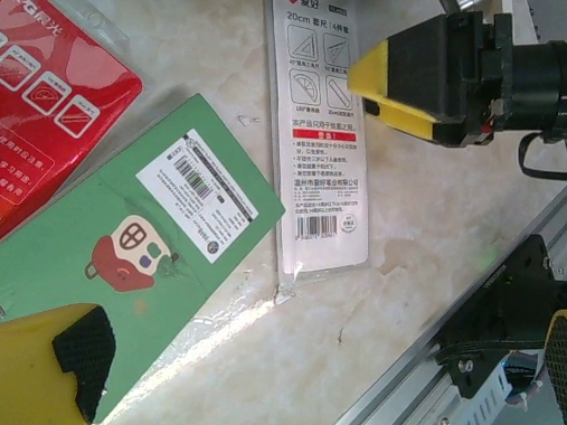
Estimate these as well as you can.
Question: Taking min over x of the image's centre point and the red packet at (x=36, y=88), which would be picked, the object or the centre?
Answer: the object

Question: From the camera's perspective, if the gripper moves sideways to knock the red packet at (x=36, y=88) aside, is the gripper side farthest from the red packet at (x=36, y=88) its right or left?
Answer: right

